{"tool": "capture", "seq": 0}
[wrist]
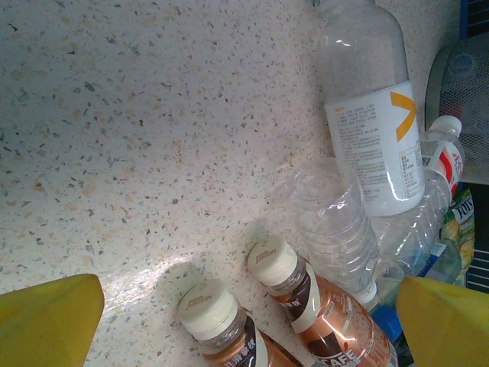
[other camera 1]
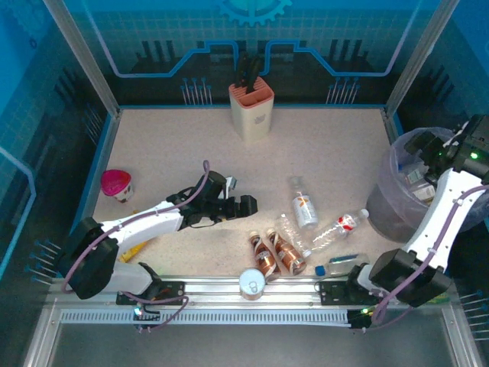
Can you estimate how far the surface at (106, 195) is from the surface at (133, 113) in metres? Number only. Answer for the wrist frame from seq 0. 0.045
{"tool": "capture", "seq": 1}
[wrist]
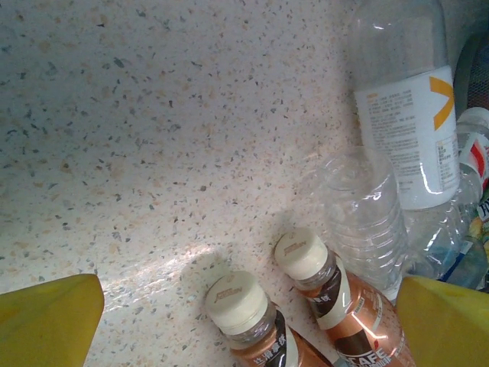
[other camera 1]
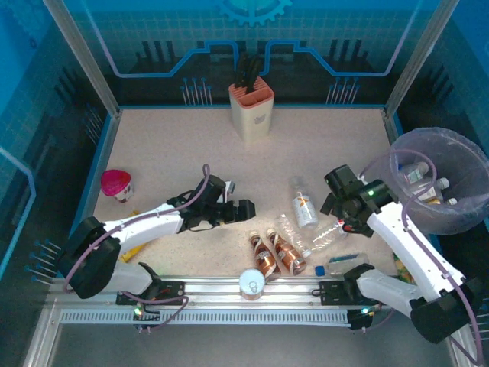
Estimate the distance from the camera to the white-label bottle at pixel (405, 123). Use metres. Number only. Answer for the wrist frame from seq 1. 0.210
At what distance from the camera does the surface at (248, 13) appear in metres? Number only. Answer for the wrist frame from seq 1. 0.174
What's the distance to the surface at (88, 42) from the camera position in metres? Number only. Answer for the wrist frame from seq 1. 0.124
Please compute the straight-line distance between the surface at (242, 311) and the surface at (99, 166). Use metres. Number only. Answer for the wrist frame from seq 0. 0.114
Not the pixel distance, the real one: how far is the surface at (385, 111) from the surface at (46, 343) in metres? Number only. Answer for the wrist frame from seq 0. 0.227
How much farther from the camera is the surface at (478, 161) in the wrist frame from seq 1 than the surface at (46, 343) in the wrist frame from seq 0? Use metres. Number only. 0.224
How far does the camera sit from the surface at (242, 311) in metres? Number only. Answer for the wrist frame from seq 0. 0.177
